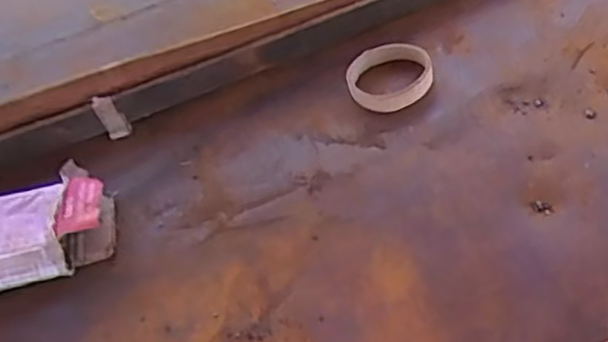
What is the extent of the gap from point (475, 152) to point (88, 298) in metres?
0.347

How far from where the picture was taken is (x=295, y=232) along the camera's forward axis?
56.1cm

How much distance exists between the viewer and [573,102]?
58.8cm

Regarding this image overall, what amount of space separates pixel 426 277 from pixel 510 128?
0.590ft

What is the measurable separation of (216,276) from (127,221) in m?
0.114

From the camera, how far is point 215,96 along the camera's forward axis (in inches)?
27.68

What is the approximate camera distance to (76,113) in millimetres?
684

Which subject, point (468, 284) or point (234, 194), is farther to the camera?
point (234, 194)

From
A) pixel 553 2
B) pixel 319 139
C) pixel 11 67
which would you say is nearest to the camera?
pixel 319 139

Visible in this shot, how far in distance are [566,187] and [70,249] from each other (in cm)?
42.4

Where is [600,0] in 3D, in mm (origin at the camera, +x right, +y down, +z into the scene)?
(350, -205, 691)

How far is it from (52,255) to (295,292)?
0.653 feet

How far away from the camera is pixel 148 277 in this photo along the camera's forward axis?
56.0 cm

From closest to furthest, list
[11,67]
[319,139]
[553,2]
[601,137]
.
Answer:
[601,137], [319,139], [553,2], [11,67]

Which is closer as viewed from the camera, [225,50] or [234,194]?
[234,194]

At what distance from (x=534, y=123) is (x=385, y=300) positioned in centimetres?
22.8

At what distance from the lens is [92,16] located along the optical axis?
84.9 cm

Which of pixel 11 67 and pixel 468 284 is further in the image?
pixel 11 67

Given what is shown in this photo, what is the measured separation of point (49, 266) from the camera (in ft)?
1.893

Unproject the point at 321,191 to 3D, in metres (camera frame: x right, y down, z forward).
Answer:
(0.019, 0.018, 0.580)

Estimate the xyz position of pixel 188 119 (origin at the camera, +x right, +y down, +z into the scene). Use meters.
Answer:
(-0.110, -0.053, 0.694)

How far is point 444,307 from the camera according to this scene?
0.476 meters

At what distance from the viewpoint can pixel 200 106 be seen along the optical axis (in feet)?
2.296
